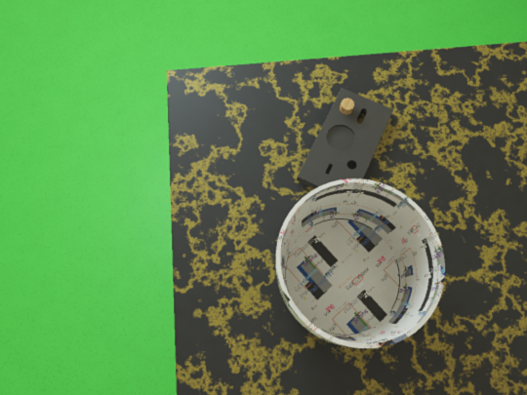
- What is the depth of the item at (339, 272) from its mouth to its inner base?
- 5.1 inches
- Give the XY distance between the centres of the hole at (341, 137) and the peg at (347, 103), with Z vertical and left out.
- 2.0 inches
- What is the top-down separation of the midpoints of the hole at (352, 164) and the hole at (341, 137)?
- 1.9 inches
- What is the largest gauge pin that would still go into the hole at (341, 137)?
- 1.8 inches
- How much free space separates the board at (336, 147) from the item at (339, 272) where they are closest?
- 0.6 inches
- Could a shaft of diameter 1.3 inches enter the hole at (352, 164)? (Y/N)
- N
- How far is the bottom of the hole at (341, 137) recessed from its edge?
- 0.2 inches
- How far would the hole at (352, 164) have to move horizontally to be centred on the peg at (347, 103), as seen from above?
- 3.8 inches
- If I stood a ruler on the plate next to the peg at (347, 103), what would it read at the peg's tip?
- 0.6 inches
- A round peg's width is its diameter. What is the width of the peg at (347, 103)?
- 0.8 inches
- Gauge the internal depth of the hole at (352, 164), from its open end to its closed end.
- 0.5 inches
